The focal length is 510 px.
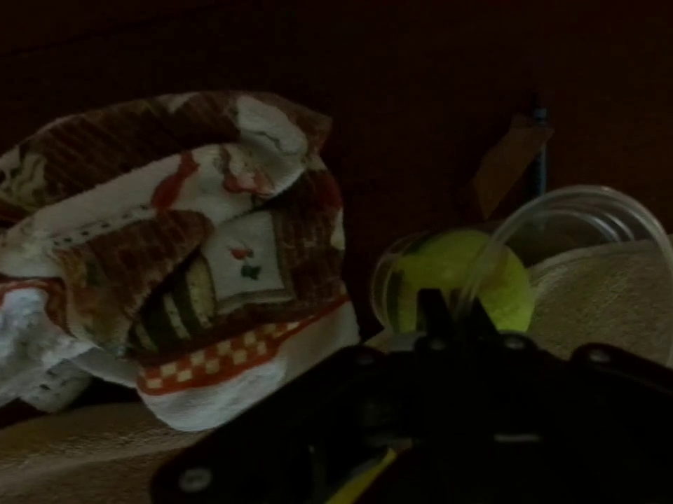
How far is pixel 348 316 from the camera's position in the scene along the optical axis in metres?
0.314

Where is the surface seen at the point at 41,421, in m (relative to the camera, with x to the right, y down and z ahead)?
(-0.190, 0.110, 0.340)

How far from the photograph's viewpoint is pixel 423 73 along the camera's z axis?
1.010 feet

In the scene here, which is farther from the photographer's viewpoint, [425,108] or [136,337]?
[425,108]

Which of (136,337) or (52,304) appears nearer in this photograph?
(136,337)

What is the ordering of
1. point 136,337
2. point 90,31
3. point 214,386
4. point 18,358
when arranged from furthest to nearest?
point 90,31 > point 18,358 > point 214,386 > point 136,337

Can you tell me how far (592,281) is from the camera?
32.2 centimetres

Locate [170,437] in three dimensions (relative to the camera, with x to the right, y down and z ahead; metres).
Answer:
(-0.102, 0.115, 0.322)

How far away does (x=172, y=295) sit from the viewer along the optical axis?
23.5 centimetres

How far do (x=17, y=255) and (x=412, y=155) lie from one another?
213 mm

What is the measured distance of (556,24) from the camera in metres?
0.300

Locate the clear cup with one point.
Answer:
[564, 248]

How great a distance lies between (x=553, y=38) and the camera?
30.2cm

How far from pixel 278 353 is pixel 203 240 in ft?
0.253

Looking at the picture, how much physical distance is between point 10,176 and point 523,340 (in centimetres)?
25.3

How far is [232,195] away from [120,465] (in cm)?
21.6

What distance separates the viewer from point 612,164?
0.311 metres

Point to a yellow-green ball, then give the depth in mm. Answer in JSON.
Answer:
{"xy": [442, 270], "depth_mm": 172}

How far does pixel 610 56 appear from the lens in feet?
0.990
